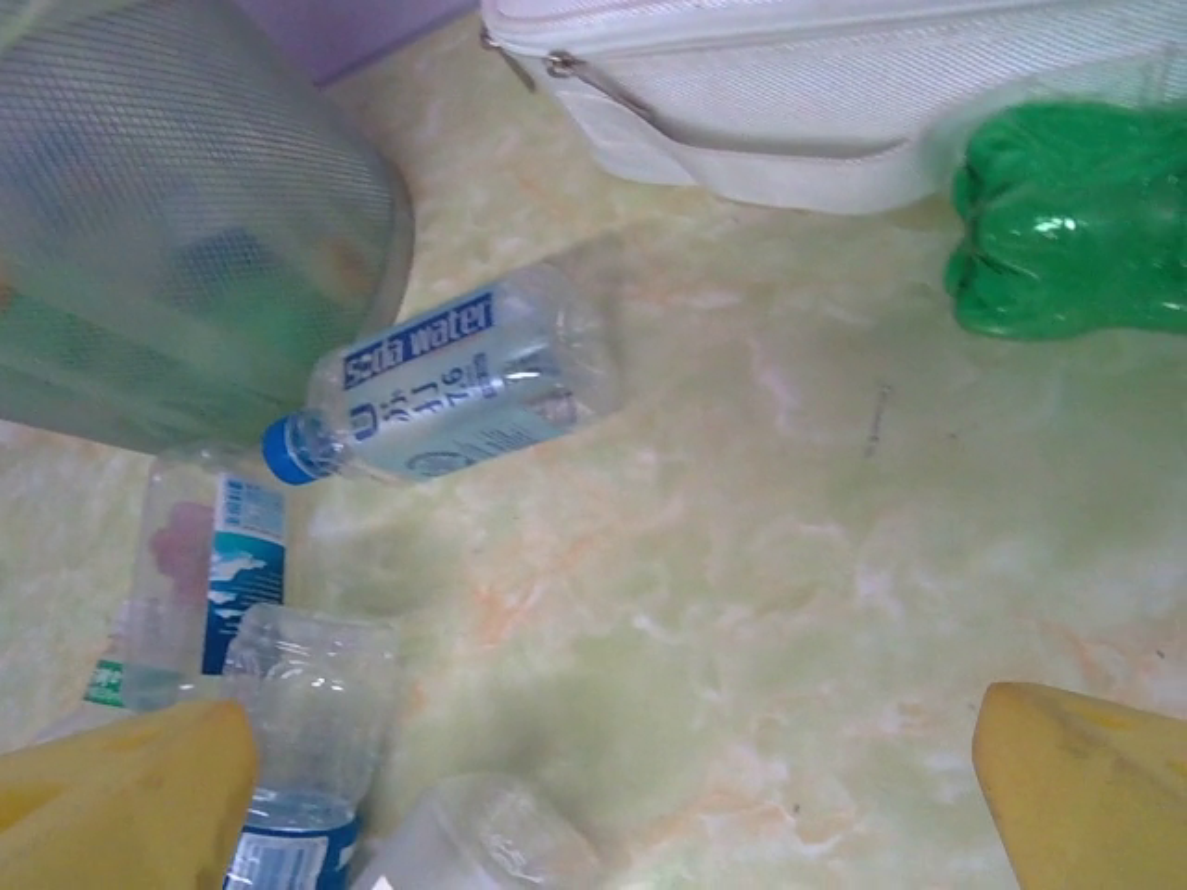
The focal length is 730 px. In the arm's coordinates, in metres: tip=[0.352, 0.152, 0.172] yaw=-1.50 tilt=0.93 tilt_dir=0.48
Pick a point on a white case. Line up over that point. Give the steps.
White case: at (839, 106)
Where the gripper would land: (855, 734)
Error right in the image ~ 0.035 m, after correcting for the viewing angle (in raw pixels, the point is left of the landing spot)
Error up in the image ~ 0.181 m
Image right, in the arm's axes = (cos(yaw), sin(yaw)) = (cos(-1.50), sin(-1.50)) = (0.071, -0.997)
Image up, in the arm's axes = (-sin(yaw), cos(yaw)) = (0.997, 0.071)
Move = error right * image right + error up * image up = 0.035 * (0.071, -0.997) + 0.181 * (0.997, 0.071) = (0.183, -0.022) m
New position = tip + move = (0.352, 0.152) + (0.183, -0.022) = (0.535, 0.130) m
Distance to move = sqrt(0.183**2 + (-0.022)**2) = 0.184 m
Lined up before the move (within 0.02 m)? 0.184 >= 0.02, so no
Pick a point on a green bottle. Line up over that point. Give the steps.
Green bottle: at (1069, 190)
Where the gripper would land: (855, 734)
Error right in the image ~ 0.083 m
Error up in the image ~ 0.121 m
Image right, in the arm's axes = (cos(yaw), sin(yaw)) = (cos(-1.50), sin(-1.50)) = (0.071, -0.997)
Image up, in the arm's axes = (-sin(yaw), cos(yaw)) = (0.997, 0.071)
Move = error right * image right + error up * image up = 0.083 * (0.071, -0.997) + 0.121 * (0.997, 0.071) = (0.127, -0.074) m
New position = tip + move = (0.352, 0.152) + (0.127, -0.074) = (0.479, 0.078) m
Distance to move = sqrt(0.127**2 + (-0.074)**2) = 0.147 m
Lined up before the move (within 0.02 m)? 0.147 >= 0.02, so no
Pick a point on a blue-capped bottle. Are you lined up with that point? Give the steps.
Blue-capped bottle: at (505, 369)
Where the gripper would land: (855, 734)
Error right in the image ~ -0.091 m
Error up in the image ~ 0.123 m
Image right, in the arm's axes = (cos(yaw), sin(yaw)) = (cos(-1.50), sin(-1.50)) = (0.071, -0.997)
Image up, in the arm's axes = (-sin(yaw), cos(yaw)) = (0.997, 0.071)
Move = error right * image right + error up * image up = -0.091 * (0.071, -0.997) + 0.123 * (0.997, 0.071) = (0.116, 0.099) m
New position = tip + move = (0.352, 0.152) + (0.116, 0.099) = (0.468, 0.251) m
Distance to move = sqrt(0.116**2 + 0.099**2) = 0.153 m
Lined up (within 0.02 m)? 0.153 >= 0.02, so no
